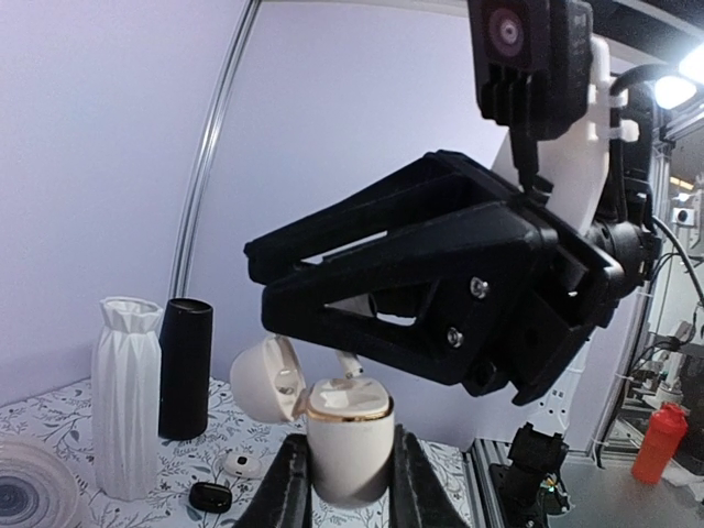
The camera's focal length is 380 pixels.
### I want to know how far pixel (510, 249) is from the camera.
Around 100 mm.

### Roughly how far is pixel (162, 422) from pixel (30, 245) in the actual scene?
Around 337 mm.

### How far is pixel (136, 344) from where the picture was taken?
Around 334 mm.

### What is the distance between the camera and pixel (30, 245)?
Around 422 mm.

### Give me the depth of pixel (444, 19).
Around 718 mm.

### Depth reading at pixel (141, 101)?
Around 589 mm.

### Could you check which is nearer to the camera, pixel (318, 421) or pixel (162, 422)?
Pixel (318, 421).

